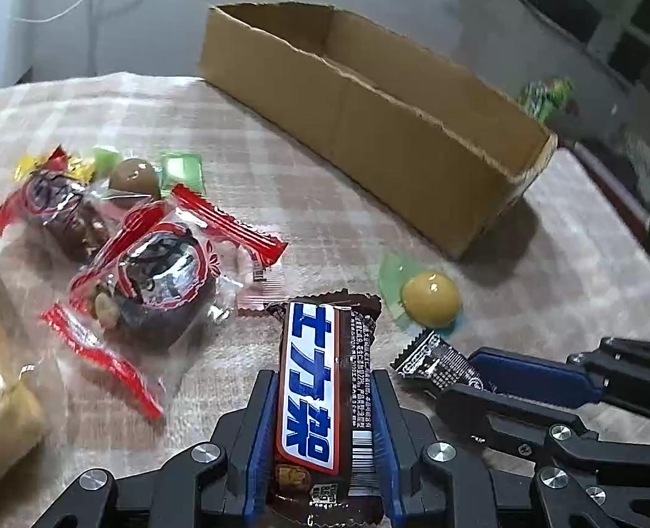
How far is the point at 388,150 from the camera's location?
198mm

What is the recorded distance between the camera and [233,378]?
128mm

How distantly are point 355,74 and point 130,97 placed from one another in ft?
0.728

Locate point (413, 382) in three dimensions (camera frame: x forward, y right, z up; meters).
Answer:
(0.140, 0.035, -0.046)

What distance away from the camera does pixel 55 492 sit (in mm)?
80

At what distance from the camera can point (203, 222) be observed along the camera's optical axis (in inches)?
5.74

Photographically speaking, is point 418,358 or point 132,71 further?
point 132,71

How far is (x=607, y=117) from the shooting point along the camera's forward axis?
0.922 metres

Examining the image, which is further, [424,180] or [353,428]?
[424,180]

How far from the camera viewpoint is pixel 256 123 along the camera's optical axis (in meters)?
0.245

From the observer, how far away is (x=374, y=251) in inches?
7.69

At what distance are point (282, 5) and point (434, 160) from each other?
0.753ft

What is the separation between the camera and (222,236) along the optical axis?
0.484 feet

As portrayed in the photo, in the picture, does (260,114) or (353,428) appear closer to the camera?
(353,428)

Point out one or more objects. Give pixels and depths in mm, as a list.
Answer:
- checked worktop (23, 134): 176 mm
- cardboard box (373, 120): 193 mm
- brown chocolate bar (324, 403): 103 mm

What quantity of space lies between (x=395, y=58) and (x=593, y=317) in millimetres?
288

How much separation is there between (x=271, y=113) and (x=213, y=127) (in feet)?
0.136

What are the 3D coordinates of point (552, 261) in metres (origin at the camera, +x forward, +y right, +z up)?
(0.249, 0.172, 0.004)
